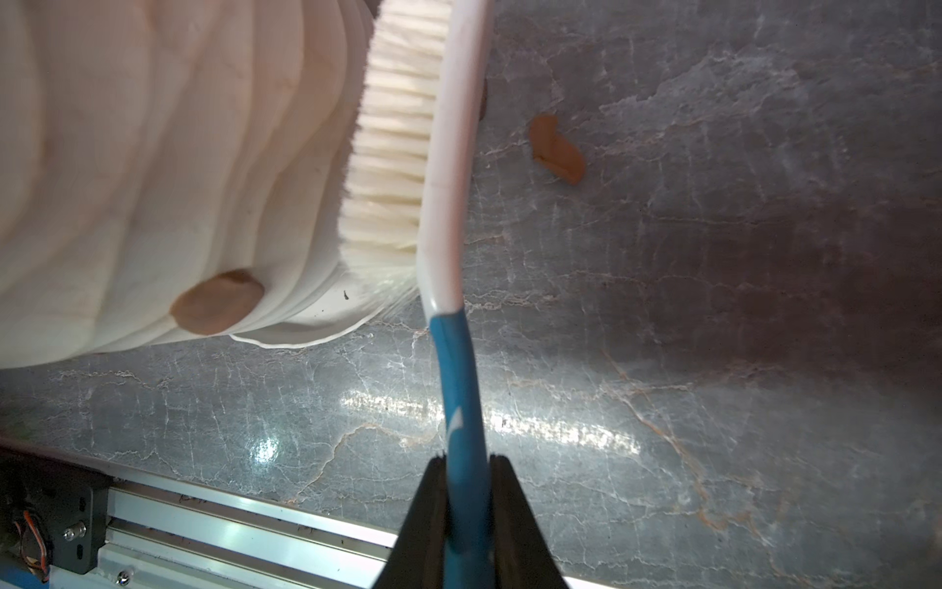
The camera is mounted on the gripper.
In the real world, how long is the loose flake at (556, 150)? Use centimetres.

roughly 4.5 cm

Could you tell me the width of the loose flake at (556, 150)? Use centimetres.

roughly 2.0 cm

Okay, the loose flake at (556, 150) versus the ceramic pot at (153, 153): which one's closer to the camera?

the ceramic pot

